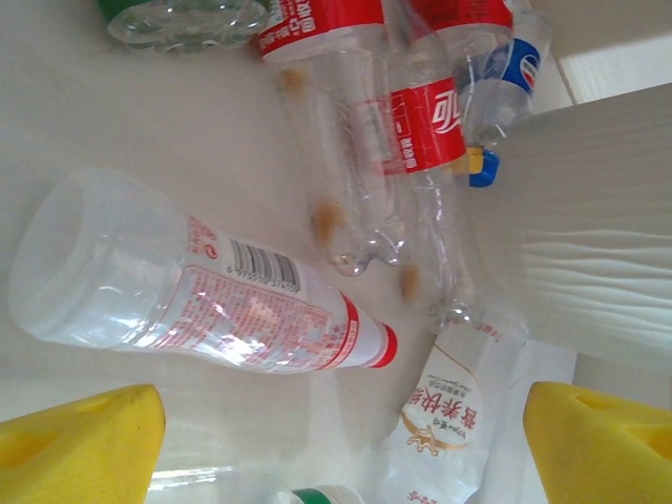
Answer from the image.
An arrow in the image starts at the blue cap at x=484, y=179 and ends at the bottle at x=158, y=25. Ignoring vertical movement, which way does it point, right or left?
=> left
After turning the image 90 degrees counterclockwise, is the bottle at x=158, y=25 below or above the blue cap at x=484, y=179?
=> below
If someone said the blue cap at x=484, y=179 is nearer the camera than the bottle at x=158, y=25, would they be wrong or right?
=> wrong
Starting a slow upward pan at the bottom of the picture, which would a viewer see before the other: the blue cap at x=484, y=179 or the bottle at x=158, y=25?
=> the blue cap
